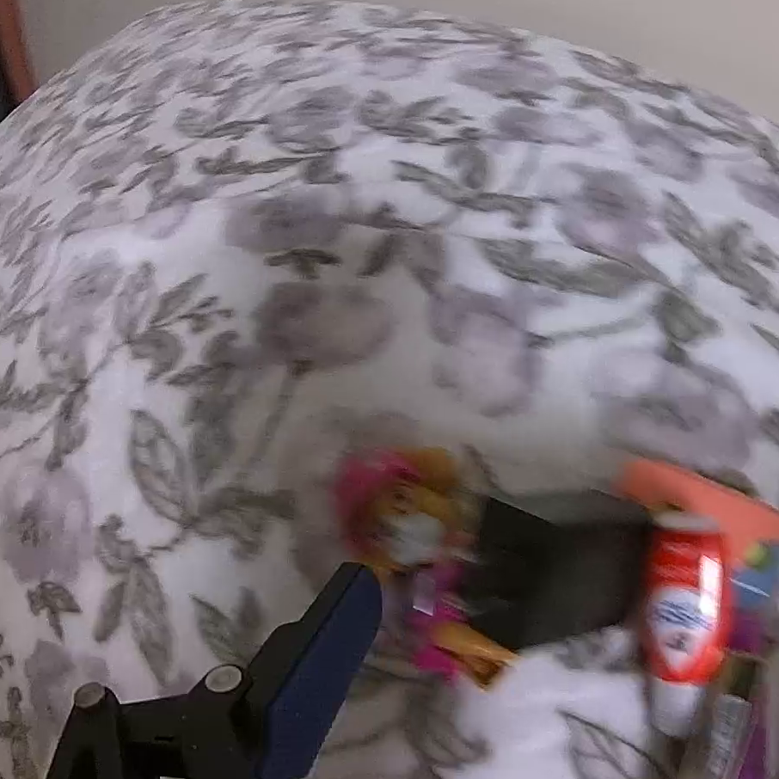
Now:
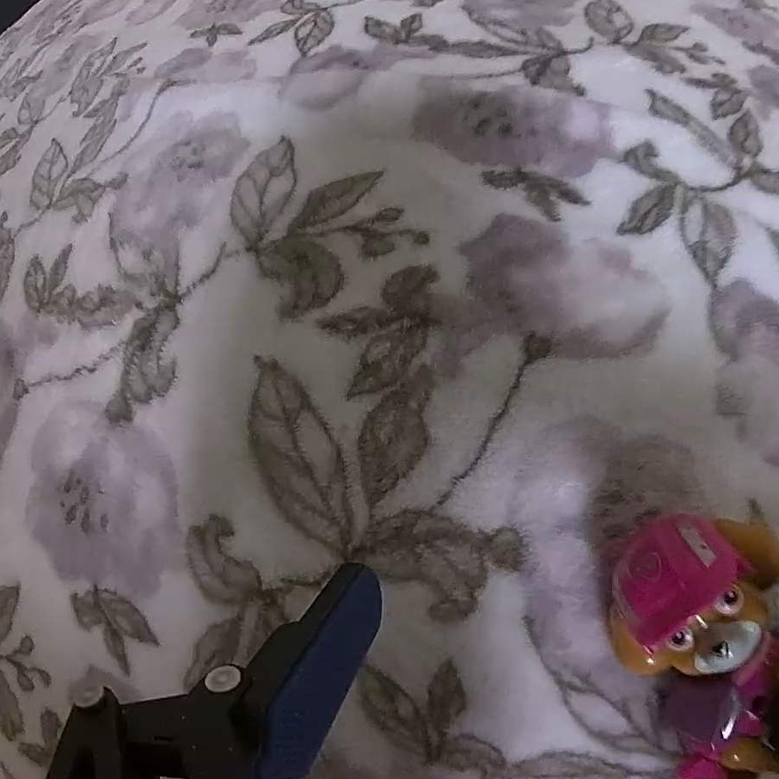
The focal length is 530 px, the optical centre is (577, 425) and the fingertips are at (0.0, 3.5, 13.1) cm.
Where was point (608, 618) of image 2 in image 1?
[349, 543]
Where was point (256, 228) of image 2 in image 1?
[130, 327]
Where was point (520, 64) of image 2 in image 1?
[300, 168]
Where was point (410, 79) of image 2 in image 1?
[219, 203]
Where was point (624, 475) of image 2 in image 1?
[359, 442]
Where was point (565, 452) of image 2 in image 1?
[319, 433]
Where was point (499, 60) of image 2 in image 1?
[287, 169]
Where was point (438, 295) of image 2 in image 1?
[238, 347]
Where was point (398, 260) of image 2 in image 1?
[213, 330]
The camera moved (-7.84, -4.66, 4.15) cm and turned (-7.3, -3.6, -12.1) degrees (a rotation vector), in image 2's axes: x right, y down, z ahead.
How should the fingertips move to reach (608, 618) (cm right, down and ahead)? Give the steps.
Match in image 1: (349, 543)
Lens distortion: too large to triangulate
Depth ≈ 13.3 cm
Right of the camera ≈ 0.8 cm
Down from the camera ≈ 5.1 cm
Offset = (right, down, depth) - fingertips = (0.8, 5.1, 13.3) - (0.0, 3.5, 13.1) = (0.8, 1.6, 0.2) cm
Between the fingers? maybe
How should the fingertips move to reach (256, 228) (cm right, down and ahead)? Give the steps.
Match in image 1: (130, 327)
Lens distortion: too large to triangulate
Depth ≈ 14.1 cm
Right of the camera ≈ -10.5 cm
Down from the camera ≈ -6.4 cm
Offset = (right, down, depth) - fingertips = (-10.5, -6.4, 14.1) - (0.0, 3.5, 13.1) = (-10.5, -9.9, 1.0) cm
Between the fingers? no
